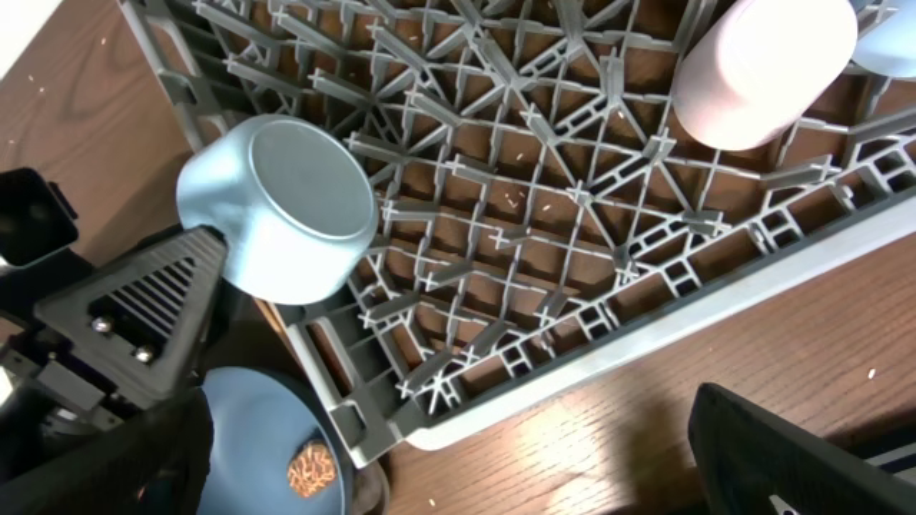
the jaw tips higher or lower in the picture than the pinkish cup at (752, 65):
lower
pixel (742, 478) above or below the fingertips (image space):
below
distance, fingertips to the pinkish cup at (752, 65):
226 millimeters
